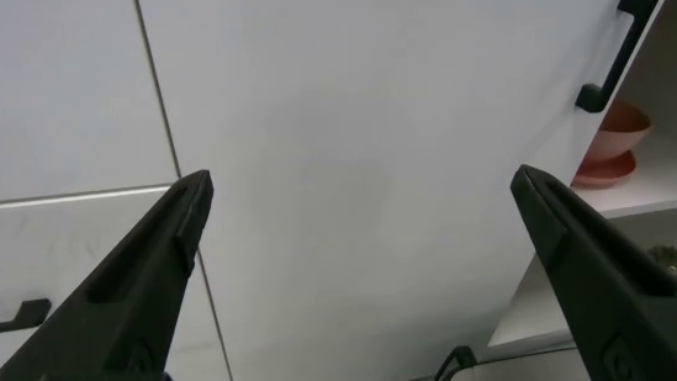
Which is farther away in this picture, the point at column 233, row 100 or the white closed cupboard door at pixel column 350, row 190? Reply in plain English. The white closed cupboard door at pixel column 350, row 190, by depth.
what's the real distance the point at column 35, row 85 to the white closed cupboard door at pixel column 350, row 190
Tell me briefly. roughly 23.1 centimetres
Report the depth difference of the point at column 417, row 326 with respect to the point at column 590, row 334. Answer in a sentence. The point at column 417, row 326 is 42.7 centimetres farther back.
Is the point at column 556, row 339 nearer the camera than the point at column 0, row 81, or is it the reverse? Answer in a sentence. That's the point at column 0, row 81.
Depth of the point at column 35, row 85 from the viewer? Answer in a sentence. It's 24.9 centimetres away.
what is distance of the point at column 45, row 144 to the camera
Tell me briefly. Estimated at 27.1 centimetres.
